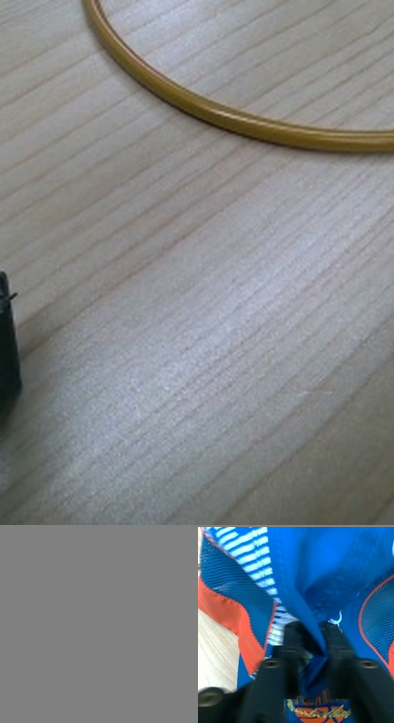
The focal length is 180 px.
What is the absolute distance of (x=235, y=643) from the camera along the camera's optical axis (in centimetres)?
17.4

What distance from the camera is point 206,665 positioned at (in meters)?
0.173

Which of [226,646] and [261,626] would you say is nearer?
[261,626]

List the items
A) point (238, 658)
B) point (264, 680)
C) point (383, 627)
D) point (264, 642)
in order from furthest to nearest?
point (238, 658) > point (383, 627) > point (264, 642) > point (264, 680)

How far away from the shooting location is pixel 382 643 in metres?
0.147

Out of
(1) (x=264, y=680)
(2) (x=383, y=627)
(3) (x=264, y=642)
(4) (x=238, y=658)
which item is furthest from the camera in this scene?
(4) (x=238, y=658)

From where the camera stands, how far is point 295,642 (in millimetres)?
84

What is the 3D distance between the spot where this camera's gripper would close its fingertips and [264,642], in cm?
3.2

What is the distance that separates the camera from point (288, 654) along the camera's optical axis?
0.251ft

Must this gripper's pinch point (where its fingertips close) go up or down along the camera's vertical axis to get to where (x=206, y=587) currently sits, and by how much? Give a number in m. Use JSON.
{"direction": "up", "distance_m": 0.035}

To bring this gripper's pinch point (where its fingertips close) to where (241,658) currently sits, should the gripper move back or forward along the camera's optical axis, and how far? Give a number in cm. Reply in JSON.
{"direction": "forward", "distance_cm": 5.3}

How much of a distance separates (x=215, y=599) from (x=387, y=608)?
0.140 metres

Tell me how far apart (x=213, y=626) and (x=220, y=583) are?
6.4cm

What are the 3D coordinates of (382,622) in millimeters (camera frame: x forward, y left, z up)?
(147, -71, 2)

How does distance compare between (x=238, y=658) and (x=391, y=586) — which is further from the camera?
(x=238, y=658)

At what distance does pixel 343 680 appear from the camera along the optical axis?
0.074m

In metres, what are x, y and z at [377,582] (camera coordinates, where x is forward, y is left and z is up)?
(0.132, -0.061, 0.031)

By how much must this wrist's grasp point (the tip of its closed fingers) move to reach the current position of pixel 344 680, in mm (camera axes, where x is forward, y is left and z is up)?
(-39, -12, -16)

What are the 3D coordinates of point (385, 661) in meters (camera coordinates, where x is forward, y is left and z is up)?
(0.145, -0.073, -0.030)

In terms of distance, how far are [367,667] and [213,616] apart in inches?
5.77

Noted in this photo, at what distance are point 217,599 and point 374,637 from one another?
0.432ft

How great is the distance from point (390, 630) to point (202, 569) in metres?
0.157

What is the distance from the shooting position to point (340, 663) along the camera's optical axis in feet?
0.238

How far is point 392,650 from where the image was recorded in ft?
0.487

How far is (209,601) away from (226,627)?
0.032 meters

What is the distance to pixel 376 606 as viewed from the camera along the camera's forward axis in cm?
14.4

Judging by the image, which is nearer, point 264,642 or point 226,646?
point 264,642
